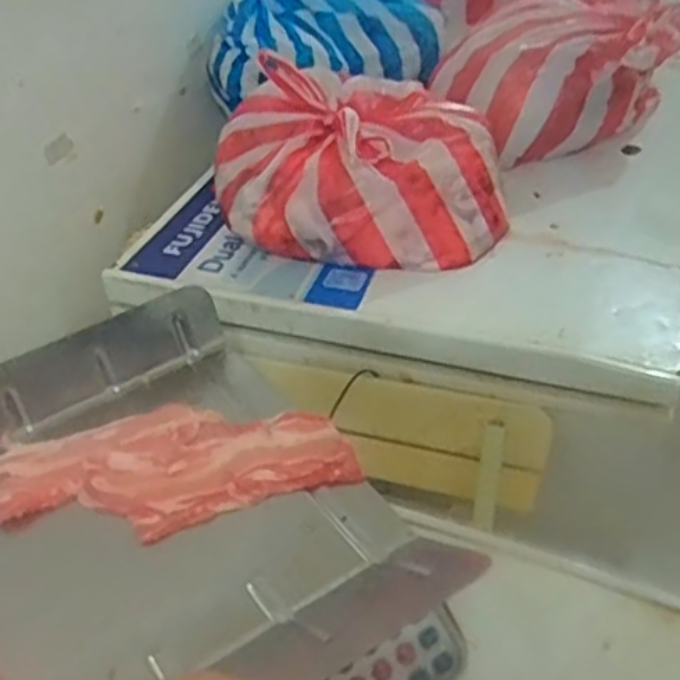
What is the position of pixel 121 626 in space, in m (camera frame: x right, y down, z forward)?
(-0.132, 0.172, 0.489)

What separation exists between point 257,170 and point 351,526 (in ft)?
1.719

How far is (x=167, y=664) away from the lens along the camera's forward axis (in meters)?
0.471

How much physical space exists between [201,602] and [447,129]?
616 millimetres

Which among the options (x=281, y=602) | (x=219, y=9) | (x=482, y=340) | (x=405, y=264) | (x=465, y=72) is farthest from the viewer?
(x=219, y=9)

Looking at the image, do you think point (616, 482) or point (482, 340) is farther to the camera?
point (616, 482)

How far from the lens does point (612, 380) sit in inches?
31.98

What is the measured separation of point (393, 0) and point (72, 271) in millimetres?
599

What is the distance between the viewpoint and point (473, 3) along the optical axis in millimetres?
1483

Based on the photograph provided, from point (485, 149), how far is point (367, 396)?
310mm

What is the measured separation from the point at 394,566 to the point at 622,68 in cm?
79.8

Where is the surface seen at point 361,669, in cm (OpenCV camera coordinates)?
(1.3, 20.5, 51.0)

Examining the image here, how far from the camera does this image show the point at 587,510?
6.140 feet

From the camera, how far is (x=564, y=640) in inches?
23.30

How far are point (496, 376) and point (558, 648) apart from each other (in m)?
0.328

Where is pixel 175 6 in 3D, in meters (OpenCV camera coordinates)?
(-0.224, -0.454, 1.143)

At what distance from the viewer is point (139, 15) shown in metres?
1.073

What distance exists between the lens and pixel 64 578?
0.514m

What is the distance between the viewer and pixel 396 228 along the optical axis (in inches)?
36.41

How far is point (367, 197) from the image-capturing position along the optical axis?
910mm

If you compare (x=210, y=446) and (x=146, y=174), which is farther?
(x=146, y=174)

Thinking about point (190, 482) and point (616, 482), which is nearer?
point (190, 482)

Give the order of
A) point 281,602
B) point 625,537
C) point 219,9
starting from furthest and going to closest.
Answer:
point 625,537
point 219,9
point 281,602
